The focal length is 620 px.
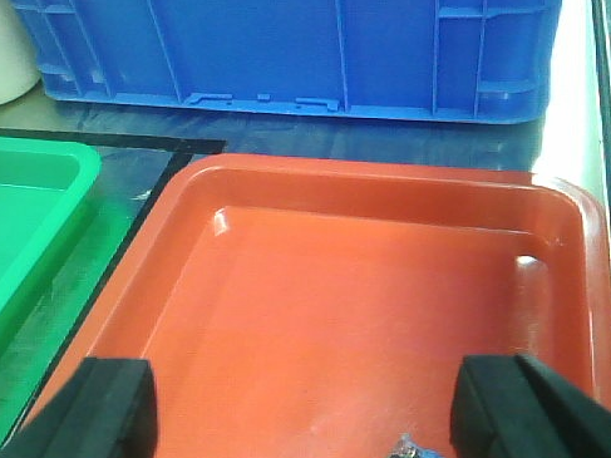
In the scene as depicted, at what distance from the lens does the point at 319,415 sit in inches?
11.91

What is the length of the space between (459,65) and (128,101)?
0.27 metres

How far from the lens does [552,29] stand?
1.279ft

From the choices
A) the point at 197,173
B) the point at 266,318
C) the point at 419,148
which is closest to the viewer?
the point at 266,318

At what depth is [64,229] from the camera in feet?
1.28

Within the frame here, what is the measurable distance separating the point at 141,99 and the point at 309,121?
143mm

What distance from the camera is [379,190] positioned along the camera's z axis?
0.38 meters

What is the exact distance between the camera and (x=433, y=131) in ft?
1.45

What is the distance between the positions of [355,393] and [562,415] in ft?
0.73

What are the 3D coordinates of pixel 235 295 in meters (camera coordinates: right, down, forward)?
(-0.041, 0.039, 0.362)

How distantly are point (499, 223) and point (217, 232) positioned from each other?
0.572 feet

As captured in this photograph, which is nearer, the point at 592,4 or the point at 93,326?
the point at 93,326

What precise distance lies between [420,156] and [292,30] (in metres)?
0.12

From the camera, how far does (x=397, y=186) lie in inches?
14.60

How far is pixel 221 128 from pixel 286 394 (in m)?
0.24

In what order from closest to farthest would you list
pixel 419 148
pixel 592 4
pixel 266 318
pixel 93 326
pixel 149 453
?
pixel 149 453
pixel 93 326
pixel 266 318
pixel 419 148
pixel 592 4

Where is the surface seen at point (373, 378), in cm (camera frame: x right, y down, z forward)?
(3.4, 7.6, 31.3)

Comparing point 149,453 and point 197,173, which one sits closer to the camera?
point 149,453

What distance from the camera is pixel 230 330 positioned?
0.34 metres

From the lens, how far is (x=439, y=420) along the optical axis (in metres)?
0.29

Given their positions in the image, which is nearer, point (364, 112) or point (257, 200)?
point (257, 200)

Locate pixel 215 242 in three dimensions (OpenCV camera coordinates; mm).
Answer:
(-57, 9, 394)

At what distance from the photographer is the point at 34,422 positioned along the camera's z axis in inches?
3.74
